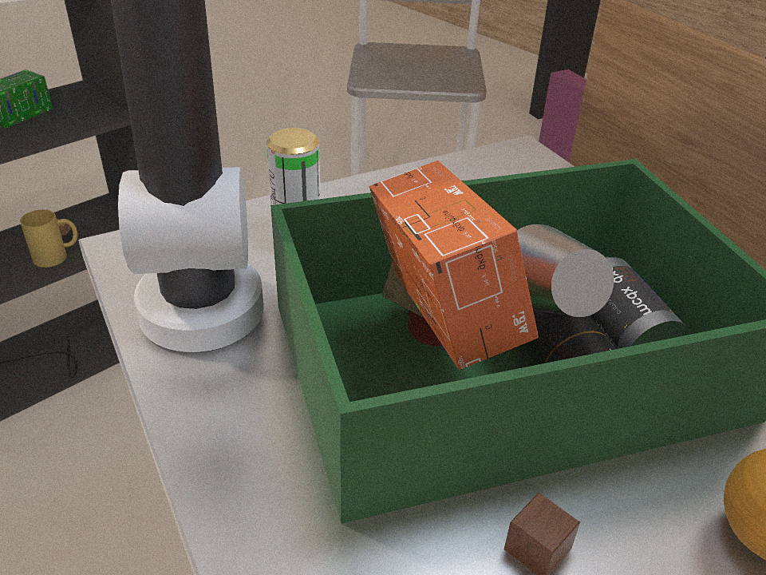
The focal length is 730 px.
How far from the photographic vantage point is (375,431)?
49.0 centimetres

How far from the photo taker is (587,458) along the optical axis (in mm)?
587

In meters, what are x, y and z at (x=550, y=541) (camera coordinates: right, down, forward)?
(0.114, 0.173, 0.498)

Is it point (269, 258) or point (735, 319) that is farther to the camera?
point (269, 258)

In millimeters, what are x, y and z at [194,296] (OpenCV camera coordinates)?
(-173, 8, 668)

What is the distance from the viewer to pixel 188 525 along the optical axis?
0.538 meters

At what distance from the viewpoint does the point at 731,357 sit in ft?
1.836

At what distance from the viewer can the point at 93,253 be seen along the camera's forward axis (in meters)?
0.799

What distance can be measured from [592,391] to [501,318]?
0.307ft

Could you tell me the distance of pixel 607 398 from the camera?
21.45 inches

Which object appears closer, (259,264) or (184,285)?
(184,285)

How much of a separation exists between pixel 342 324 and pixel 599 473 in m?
0.273

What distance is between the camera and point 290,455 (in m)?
0.591

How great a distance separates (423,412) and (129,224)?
11.75 inches

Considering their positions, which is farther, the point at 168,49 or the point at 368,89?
the point at 368,89

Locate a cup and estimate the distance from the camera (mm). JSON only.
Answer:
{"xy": [563, 272], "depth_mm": 554}

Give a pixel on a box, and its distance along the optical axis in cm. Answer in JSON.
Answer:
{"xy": [456, 263], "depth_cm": 47.8}

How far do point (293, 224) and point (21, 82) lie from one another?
1206mm

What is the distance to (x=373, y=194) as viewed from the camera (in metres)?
0.605
